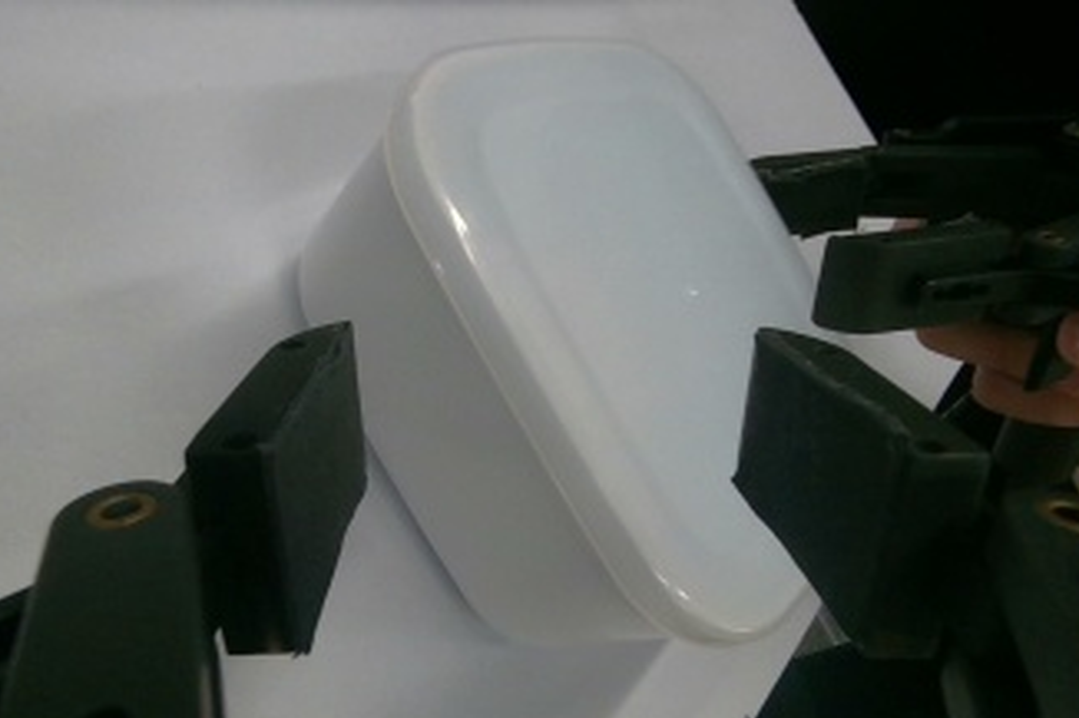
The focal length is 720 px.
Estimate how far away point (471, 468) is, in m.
0.145
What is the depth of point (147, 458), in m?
0.137
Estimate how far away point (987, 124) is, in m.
0.225
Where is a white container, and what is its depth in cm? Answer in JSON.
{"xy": [551, 256], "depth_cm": 12.8}
